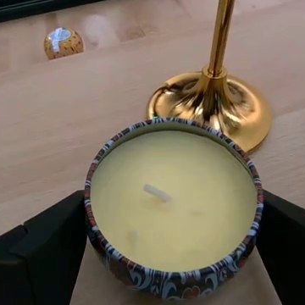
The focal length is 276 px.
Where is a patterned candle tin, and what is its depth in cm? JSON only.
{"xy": [173, 203], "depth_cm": 9.6}
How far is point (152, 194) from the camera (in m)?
0.10
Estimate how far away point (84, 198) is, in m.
0.09
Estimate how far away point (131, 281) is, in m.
0.08
